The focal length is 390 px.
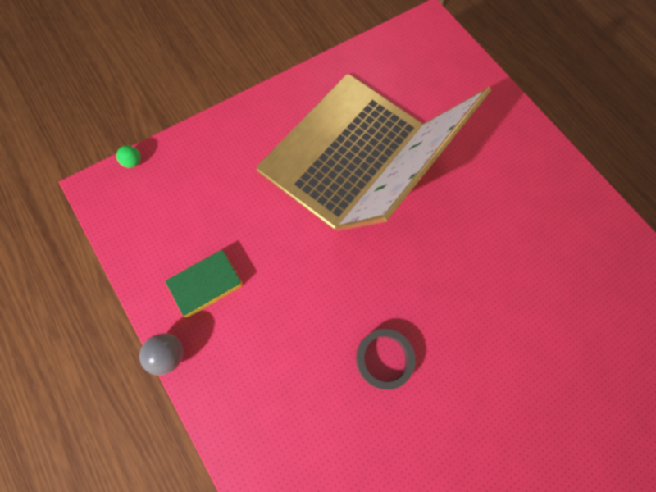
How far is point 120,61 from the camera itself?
1.70 meters

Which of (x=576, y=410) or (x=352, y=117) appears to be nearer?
(x=576, y=410)

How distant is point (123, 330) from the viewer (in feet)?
4.46

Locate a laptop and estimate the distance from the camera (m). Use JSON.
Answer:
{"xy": [360, 154], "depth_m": 0.796}

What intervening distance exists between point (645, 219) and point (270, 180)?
1.64 meters

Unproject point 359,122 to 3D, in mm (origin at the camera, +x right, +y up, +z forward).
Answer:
(66, 260, 820)

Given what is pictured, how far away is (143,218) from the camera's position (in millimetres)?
744

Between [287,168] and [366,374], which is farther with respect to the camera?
[287,168]

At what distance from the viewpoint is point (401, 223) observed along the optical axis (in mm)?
768

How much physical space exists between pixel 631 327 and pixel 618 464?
9.45 inches

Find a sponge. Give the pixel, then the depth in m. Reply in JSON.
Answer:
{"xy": [203, 284], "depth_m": 0.685}

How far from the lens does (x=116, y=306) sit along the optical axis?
1383mm

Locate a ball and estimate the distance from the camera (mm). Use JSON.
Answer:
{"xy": [161, 353], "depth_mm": 610}

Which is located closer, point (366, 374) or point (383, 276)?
point (366, 374)

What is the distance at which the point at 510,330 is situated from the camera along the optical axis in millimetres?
714

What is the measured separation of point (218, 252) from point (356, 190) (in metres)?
0.29

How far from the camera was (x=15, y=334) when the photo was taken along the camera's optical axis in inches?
52.63

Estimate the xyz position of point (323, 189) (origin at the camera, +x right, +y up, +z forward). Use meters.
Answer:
(-0.009, 0.112, 0.768)

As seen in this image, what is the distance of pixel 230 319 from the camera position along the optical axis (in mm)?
695

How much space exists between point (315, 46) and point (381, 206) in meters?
1.45
